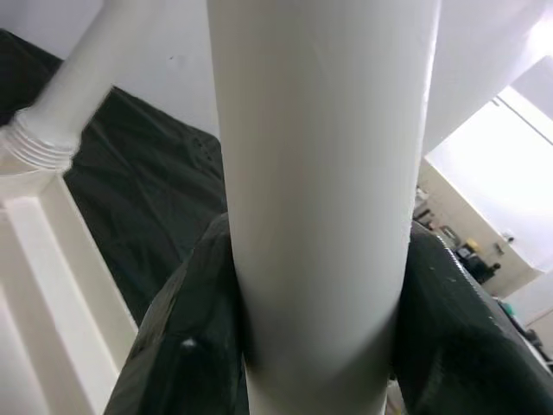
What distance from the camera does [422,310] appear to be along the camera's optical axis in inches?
2.30

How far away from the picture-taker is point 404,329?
0.064m

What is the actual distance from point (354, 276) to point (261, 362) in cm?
2.8

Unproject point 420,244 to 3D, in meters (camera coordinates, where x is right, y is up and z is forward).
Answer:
(0.027, -0.007, 0.067)

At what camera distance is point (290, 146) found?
0.054 metres

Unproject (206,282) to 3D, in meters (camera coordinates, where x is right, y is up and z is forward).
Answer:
(-0.013, -0.013, 0.061)

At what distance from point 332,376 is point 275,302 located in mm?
19

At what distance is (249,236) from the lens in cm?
6.1

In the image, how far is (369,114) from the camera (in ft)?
0.175

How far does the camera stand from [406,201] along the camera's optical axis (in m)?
0.060

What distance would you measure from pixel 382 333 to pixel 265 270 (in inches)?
1.00

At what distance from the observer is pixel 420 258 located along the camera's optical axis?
0.064 m

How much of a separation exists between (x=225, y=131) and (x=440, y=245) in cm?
4.5

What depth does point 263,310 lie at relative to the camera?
6.3 centimetres

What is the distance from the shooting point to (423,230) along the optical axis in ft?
0.233

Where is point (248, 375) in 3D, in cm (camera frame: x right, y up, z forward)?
(-0.7, -3.7, 7.7)
